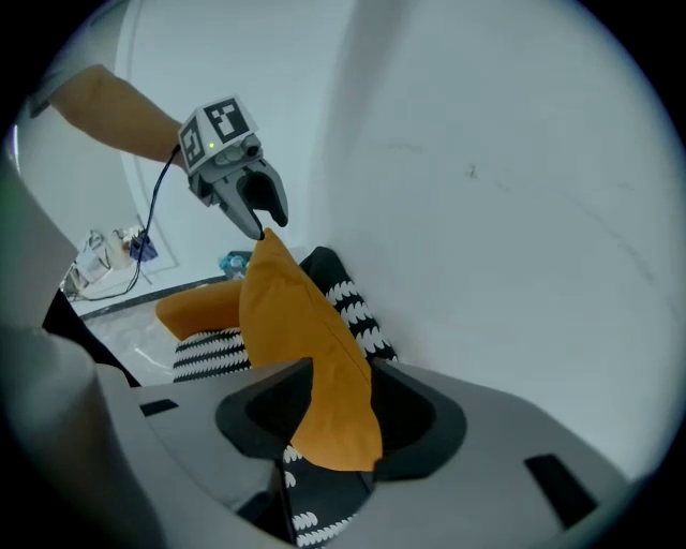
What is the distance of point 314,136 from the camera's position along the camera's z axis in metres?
0.451

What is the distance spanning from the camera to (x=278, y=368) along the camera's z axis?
8.4cm

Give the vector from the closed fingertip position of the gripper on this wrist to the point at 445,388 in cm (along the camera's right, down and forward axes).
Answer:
(5.3, -0.2, -4.8)

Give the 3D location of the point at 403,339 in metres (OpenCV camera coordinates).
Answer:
(0.102, 0.107, 0.263)

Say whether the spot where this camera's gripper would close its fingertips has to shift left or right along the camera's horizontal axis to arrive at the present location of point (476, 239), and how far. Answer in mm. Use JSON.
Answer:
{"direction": "right", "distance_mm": 132}

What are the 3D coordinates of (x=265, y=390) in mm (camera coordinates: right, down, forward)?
(-36, 52, 61)

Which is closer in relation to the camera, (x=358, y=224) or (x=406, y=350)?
(x=406, y=350)

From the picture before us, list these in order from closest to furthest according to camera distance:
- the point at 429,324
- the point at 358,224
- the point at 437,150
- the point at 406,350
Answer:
the point at 437,150, the point at 429,324, the point at 406,350, the point at 358,224

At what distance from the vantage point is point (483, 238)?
120mm

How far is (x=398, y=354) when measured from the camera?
0.925ft

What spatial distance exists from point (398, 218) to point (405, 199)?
0.097 ft

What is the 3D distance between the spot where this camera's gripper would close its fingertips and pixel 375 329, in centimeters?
21.8

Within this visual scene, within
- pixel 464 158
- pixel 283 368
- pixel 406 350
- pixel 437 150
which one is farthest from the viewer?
pixel 406 350

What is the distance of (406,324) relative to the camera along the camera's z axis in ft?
0.819

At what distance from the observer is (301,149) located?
1.995 ft

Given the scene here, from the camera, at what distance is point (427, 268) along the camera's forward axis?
19.3 cm

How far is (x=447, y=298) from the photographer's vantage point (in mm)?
172

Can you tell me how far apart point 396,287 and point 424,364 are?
131mm

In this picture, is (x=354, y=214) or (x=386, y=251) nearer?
(x=386, y=251)

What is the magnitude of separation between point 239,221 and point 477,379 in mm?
362

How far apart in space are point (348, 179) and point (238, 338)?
0.627 meters

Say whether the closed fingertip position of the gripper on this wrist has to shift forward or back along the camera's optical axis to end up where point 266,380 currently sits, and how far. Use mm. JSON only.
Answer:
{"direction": "back", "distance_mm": 38}

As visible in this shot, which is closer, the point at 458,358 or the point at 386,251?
the point at 458,358

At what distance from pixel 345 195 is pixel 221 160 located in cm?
25.9

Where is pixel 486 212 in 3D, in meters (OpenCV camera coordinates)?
(0.126, -0.058, 0.112)

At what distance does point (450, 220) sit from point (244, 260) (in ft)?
3.860

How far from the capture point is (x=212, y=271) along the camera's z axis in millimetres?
1023
